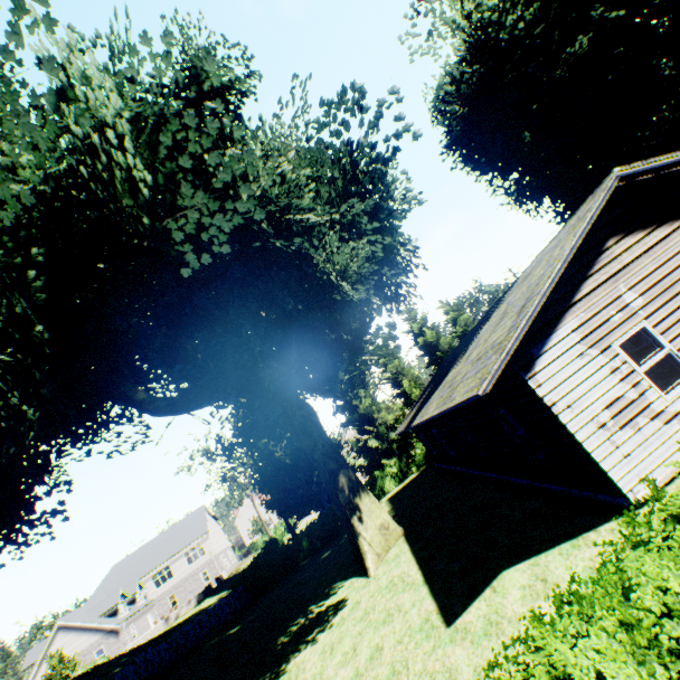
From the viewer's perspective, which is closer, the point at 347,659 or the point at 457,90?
the point at 347,659

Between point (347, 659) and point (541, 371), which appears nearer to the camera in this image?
point (541, 371)

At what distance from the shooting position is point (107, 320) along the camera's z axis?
13895mm

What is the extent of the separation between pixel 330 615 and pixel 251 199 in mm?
14242

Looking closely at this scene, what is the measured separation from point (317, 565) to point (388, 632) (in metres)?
15.4

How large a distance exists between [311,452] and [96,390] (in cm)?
1187

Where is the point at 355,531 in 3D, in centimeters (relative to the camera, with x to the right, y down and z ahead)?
(65, 828, 1552)

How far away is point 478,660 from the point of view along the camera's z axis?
6308mm

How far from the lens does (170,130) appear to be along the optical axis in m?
6.96

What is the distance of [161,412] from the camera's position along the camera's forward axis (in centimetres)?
1673

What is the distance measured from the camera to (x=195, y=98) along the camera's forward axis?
9270 mm

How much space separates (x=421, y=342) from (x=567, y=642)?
34685mm

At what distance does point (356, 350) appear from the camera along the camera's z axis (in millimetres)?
17126

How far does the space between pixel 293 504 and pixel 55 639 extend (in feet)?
113

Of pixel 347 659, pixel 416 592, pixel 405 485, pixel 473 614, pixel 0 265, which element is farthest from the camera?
pixel 405 485

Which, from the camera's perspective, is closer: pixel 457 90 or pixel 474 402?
pixel 474 402

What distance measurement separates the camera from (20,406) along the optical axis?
10509 millimetres

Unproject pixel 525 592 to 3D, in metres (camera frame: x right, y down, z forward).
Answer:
(3.67, 5.00, 7.11)

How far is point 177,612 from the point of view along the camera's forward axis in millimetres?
43597

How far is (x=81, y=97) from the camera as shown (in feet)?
21.0

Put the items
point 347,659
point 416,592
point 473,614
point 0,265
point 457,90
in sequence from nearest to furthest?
point 473,614, point 0,265, point 347,659, point 416,592, point 457,90

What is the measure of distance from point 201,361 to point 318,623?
10555 millimetres

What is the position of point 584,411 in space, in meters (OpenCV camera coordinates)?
(5.29, 1.53, 7.72)
